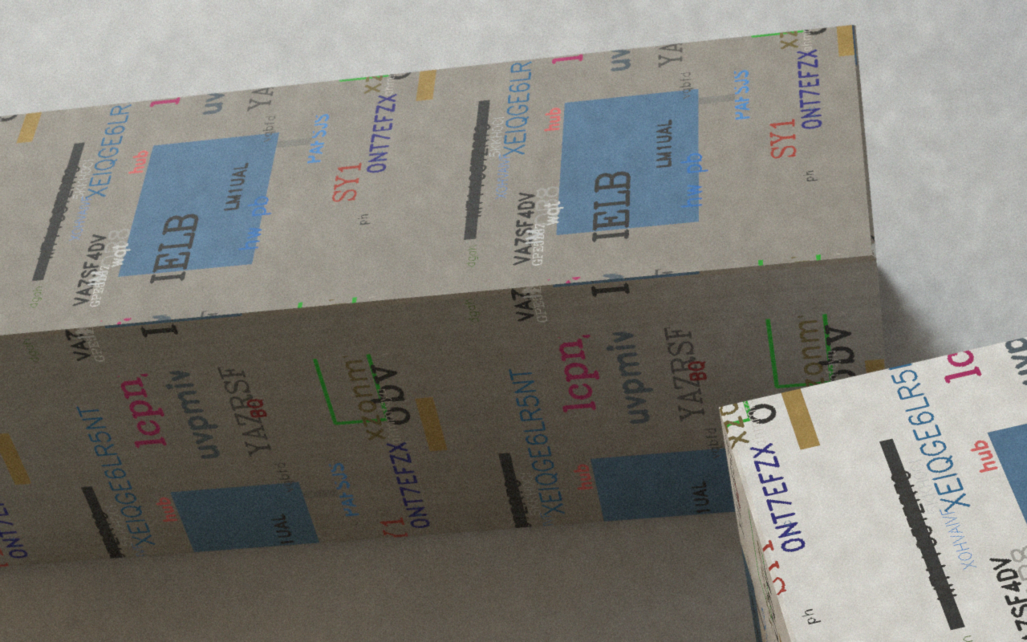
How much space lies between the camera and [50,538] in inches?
20.72

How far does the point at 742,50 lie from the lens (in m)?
0.511

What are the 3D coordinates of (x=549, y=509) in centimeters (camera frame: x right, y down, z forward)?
(0.8, 4.2, 51.0)

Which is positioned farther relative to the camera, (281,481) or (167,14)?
(167,14)

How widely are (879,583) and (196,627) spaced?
0.184 metres

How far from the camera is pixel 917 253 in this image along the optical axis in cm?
55.9

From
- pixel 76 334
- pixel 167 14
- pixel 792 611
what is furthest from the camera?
pixel 167 14

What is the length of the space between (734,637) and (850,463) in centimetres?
8.8

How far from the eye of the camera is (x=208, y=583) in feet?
1.706

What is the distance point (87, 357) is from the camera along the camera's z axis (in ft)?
1.593

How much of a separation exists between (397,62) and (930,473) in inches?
11.53

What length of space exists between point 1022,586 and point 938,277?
0.182m

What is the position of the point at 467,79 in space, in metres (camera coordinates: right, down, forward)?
(-0.010, -0.055, 0.521)

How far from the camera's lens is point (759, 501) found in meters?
0.403

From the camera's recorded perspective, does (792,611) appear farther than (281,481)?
No

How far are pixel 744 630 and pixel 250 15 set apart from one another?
285 millimetres

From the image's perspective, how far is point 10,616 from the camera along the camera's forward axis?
523 millimetres

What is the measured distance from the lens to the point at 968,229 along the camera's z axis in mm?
562

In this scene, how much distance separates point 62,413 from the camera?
1.633 feet

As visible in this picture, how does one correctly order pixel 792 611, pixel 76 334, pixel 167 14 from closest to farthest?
pixel 792 611, pixel 76 334, pixel 167 14

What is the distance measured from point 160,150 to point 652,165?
0.377ft

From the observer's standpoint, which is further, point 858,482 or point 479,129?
point 479,129

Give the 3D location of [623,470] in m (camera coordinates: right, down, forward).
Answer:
(0.024, 0.033, 0.500)
